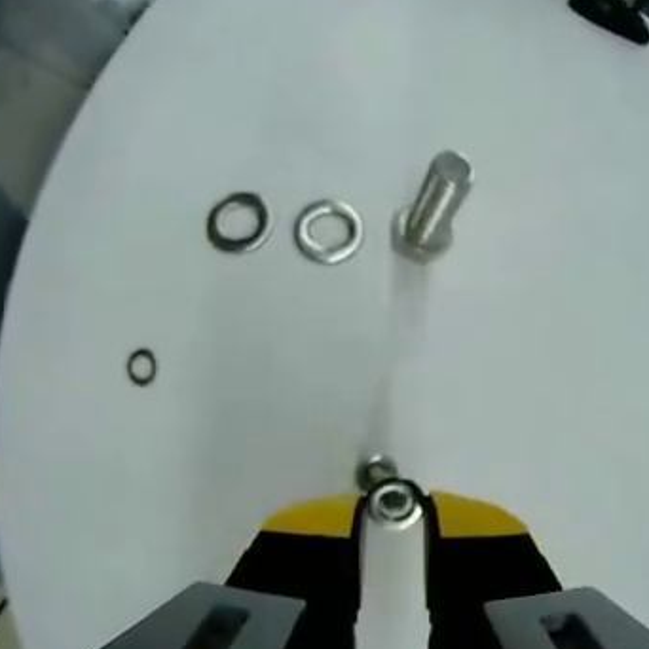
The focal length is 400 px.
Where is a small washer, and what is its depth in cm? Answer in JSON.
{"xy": [323, 207], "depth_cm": 20.9}
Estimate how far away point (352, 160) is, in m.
0.220
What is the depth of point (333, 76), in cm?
23.5
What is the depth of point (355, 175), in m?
0.218
